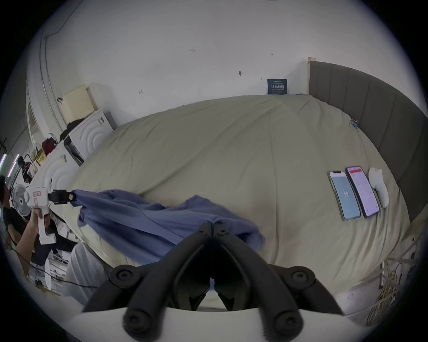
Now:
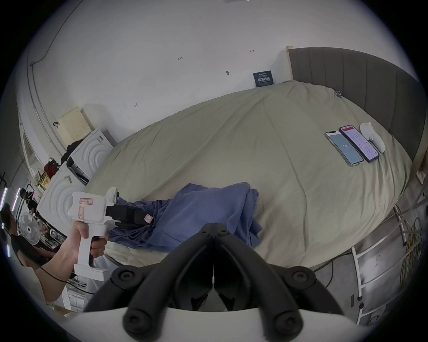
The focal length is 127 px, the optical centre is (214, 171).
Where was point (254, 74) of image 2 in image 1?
[268, 80]
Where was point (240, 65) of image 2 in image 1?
[255, 68]
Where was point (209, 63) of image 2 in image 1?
[222, 60]
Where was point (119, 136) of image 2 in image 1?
[121, 120]
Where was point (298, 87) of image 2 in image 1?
[312, 105]
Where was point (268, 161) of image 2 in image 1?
[253, 196]
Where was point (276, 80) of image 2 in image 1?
[291, 91]
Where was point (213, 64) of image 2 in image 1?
[226, 62]
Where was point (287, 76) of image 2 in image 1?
[303, 88]
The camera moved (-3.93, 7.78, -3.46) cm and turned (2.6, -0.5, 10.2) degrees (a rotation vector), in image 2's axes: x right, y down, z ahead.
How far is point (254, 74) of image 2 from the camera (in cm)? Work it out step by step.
Match in image 1: (268, 80)
Lens distortion: too large to triangulate
Depth ≈ 88.4 cm
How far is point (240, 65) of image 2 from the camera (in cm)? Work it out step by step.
Match in image 1: (255, 68)
Lens distortion: too large to triangulate
Depth ≈ 83.9 cm
